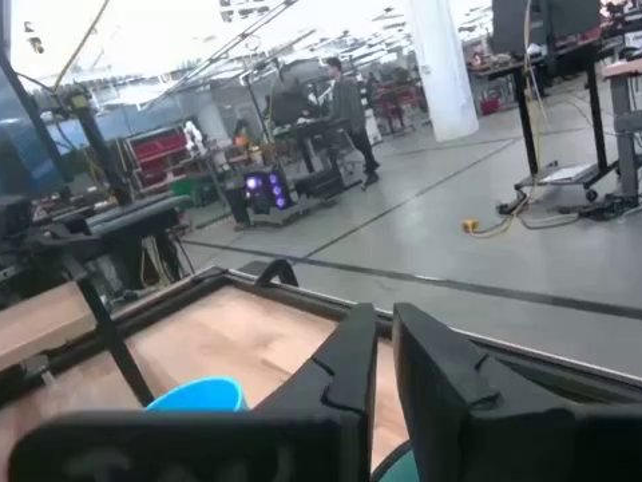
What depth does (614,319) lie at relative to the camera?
1647 mm

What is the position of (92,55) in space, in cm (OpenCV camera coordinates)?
(-226.9, -184.8, 440.5)

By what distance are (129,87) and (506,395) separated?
526.0cm

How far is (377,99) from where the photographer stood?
5.61m

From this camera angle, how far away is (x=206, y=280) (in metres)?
0.84

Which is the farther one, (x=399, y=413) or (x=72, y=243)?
(x=72, y=243)

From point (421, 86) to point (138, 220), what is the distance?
5.24m

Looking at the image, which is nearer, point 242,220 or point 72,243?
point 72,243

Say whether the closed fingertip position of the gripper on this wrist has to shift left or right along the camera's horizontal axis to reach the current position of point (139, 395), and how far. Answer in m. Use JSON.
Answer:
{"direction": "left", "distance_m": 0.191}

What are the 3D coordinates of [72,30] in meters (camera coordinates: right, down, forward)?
(-2.253, -1.917, 4.025)

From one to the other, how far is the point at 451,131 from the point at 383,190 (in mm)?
1523

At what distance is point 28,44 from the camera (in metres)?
3.92

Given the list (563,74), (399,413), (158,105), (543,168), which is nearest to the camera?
(399,413)

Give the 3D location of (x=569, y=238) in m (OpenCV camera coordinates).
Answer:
(1.423, -0.012, 2.410)

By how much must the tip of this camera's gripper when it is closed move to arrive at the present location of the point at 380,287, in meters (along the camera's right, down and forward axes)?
(0.349, 0.261, 2.517)

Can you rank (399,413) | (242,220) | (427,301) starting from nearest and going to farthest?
(399,413)
(427,301)
(242,220)

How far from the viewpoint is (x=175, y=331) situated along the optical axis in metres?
0.69

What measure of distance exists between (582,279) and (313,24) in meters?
4.42

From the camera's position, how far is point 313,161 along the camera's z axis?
5153mm

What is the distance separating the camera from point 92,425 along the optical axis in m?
0.04

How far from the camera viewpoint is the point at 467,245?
108.81 inches

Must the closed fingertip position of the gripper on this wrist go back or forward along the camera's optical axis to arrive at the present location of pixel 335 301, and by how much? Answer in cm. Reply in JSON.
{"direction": "forward", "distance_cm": 46.3}

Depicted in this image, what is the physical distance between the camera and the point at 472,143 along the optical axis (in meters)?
5.21

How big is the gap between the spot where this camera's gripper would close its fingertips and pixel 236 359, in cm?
46.6

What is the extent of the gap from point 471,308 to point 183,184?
3.90 m

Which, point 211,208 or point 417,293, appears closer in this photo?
point 417,293

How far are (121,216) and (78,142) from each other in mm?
478
